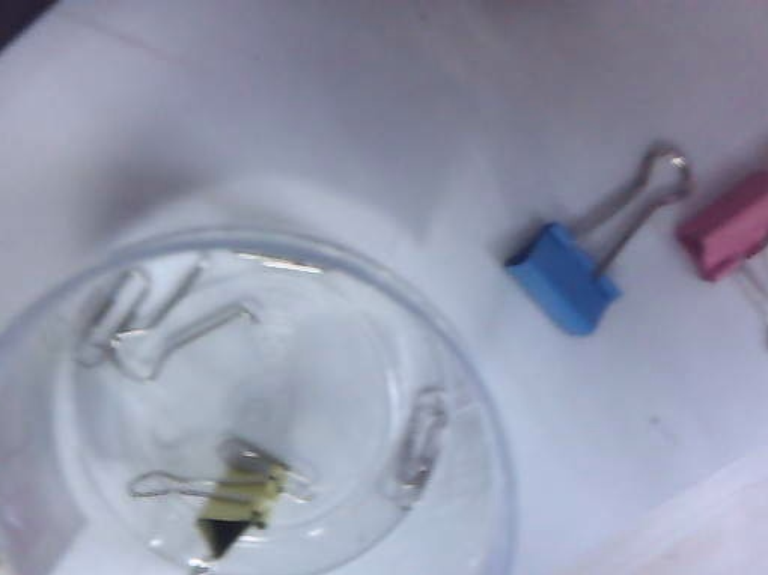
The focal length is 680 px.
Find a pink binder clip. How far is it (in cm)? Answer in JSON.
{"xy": [746, 219], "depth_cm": 16.4}
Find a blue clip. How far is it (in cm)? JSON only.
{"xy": [568, 285], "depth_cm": 16.6}
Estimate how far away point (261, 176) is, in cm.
16.5
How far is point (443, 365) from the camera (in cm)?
17.8
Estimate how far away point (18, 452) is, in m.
0.175
